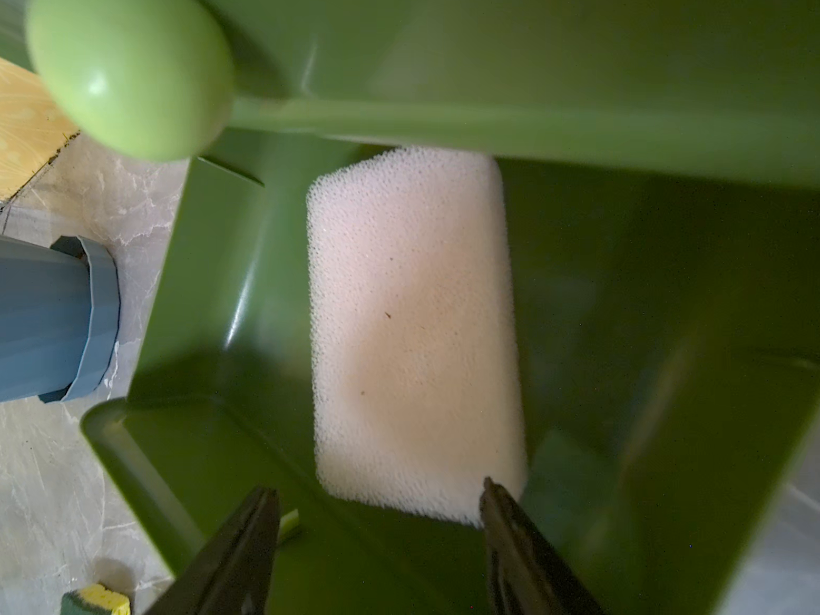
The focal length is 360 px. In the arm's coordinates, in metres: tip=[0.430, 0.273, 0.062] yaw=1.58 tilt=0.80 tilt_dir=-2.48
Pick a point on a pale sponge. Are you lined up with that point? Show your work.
Pale sponge: at (397, 225)
Spot straight below the gripper: (444, 458)
Error right in the picture: about -0.005 m
Error up in the picture: about 0.081 m
Picture right, in the arm's axes = (cos(yaw), sin(yaw)) = (cos(1.58), sin(1.58)) = (-0.009, 1.000)
Picture up, in the arm's axes = (-sin(yaw), cos(yaw)) = (-1.000, -0.009)
Move = error right * picture right + error up * picture up = -0.005 * (-0.009, 1.000) + 0.081 * (-1.000, -0.009) = (-0.081, -0.006) m
Goal = tip + move = (0.430, 0.273) + (-0.081, -0.006) = (0.349, 0.267) m
Length of the move = sqrt((-0.081)^2 + (-0.006)^2) = 0.081 m
Lined up (within 0.02 m)? 0.081 >= 0.02, so no
